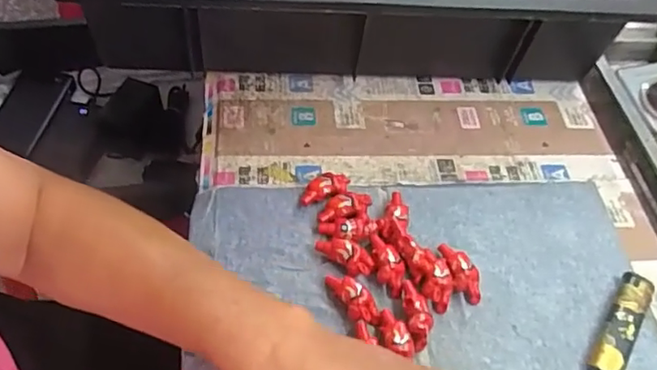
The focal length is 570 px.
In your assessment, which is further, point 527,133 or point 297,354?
point 527,133

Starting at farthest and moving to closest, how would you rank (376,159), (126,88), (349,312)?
(126,88) > (376,159) > (349,312)

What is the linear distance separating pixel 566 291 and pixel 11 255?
13.63 inches

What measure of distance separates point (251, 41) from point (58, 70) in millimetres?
443

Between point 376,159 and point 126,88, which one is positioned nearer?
point 376,159

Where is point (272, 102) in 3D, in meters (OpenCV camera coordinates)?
(-0.045, -0.066, 0.462)

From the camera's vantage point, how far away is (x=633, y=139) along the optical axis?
0.454 m

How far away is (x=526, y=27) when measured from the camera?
1.402 ft

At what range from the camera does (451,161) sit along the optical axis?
44.3 cm

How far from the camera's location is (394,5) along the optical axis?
406 mm

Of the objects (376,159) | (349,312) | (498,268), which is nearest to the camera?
(349,312)

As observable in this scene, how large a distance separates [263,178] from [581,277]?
0.745ft

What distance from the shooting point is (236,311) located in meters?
0.281

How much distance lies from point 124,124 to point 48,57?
0.562ft

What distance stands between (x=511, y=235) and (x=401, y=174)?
8.7cm

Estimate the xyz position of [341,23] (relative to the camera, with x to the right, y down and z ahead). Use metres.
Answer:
(0.008, -0.116, 0.416)

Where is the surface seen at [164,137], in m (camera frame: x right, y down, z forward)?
(-0.209, -0.060, 0.718)

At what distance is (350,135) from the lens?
1.474ft

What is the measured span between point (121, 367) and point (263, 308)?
23.6 centimetres

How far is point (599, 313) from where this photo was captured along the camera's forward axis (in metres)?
0.377

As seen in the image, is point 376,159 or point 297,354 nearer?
point 297,354

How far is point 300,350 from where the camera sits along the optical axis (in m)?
0.266

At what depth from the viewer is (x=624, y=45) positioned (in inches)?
20.68
